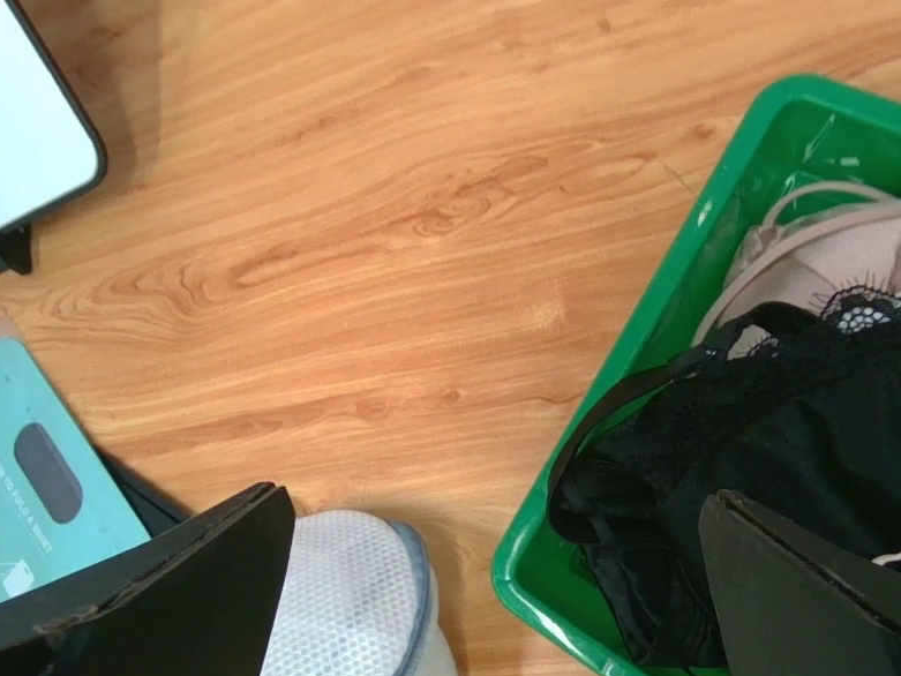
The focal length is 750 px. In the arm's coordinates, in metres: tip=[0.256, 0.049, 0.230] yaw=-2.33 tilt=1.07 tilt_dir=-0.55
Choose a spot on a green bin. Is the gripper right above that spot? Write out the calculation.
Green bin: pixel (819, 134)
Spot straight below the gripper: (625, 512)
Gap right in the picture ≈ 0.077 m
Gap up in the picture ≈ 0.151 m
Picture right, in the arm's axes = (cos(yaw), sin(yaw)) = (cos(-2.33), sin(-2.33)) = (-0.688, -0.725)
Picture up, in the arm's axes = (-sin(yaw), cos(yaw)) = (0.725, -0.688)
Move = gap right × picture right + gap up × picture up = 0.077 × (-0.688, -0.725) + 0.151 × (0.725, -0.688) = (0.056, -0.160) m
New position = tip + move = (0.256, 0.049) + (0.056, -0.160) = (0.312, -0.111) m
Length of the move = √(0.056² + (-0.160)²) = 0.170 m
Lined up (within 0.02 m)? 0.170 ≥ 0.02, so no
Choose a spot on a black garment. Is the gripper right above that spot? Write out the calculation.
Black garment: pixel (896, 422)
Spot straight below the gripper: (625, 512)
Gap right in the picture ≈ 0.086 m
Gap up in the picture ≈ 0.024 m
Picture right, in the arm's axes = (cos(yaw), sin(yaw)) = (cos(-2.33), sin(-2.33)) = (-0.688, -0.725)
Picture up, in the arm's axes = (-sin(yaw), cos(yaw)) = (0.725, -0.688)
Move = gap right × picture right + gap up × picture up = 0.086 × (-0.688, -0.725) + 0.024 × (0.725, -0.688) = (-0.042, -0.079) m
New position = tip + move = (0.256, 0.049) + (-0.042, -0.079) = (0.214, -0.030) m
Length of the move = √((-0.042)² + (-0.079)²) = 0.089 m
Lined up (within 0.02 m)? 0.089 ≥ 0.02, so no
